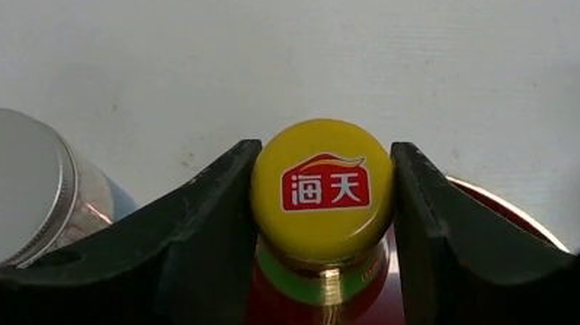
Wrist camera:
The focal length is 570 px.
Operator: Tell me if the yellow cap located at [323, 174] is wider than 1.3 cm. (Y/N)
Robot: Y.
